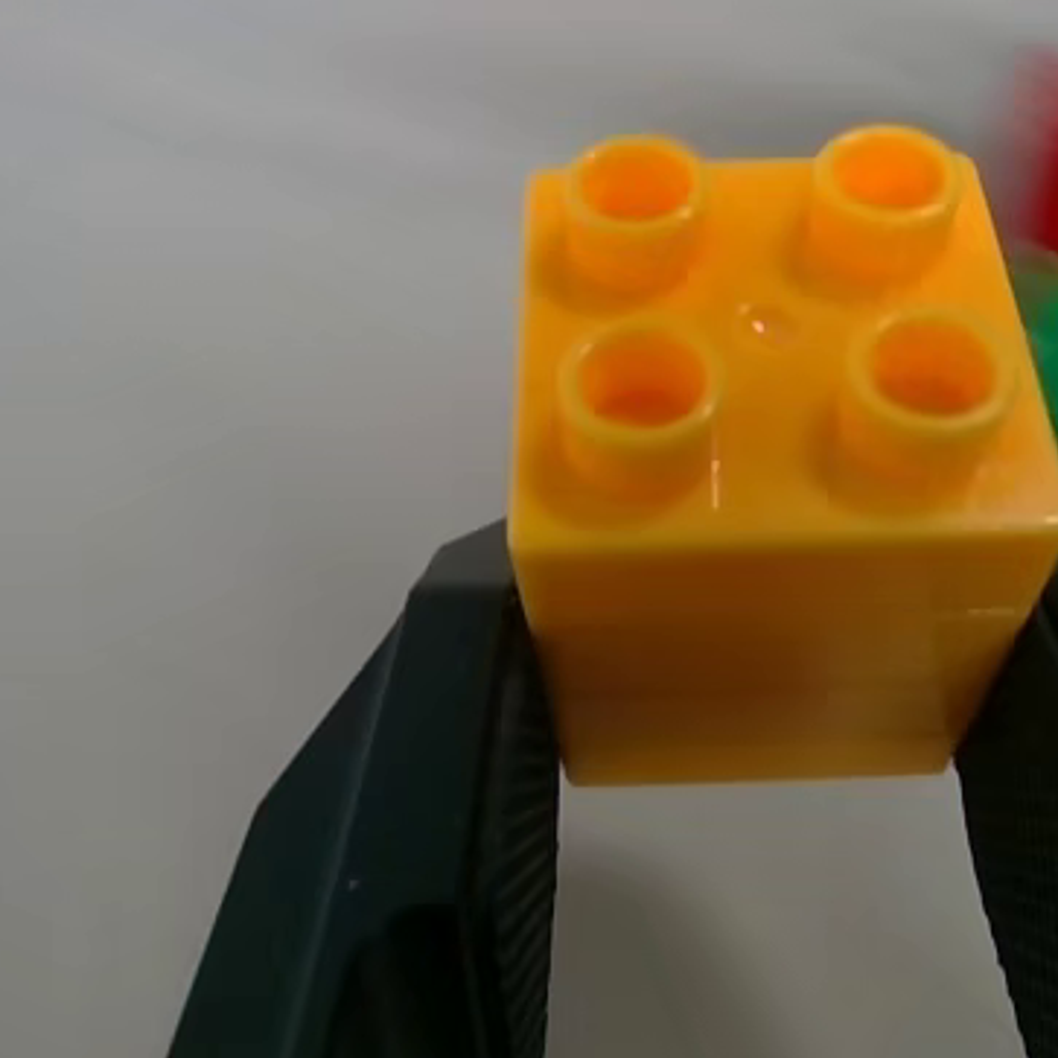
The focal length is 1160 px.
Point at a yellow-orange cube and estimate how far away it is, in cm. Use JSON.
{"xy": [794, 511], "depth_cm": 7.0}
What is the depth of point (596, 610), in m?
0.074
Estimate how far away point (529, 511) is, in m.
0.071
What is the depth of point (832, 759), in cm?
8.6
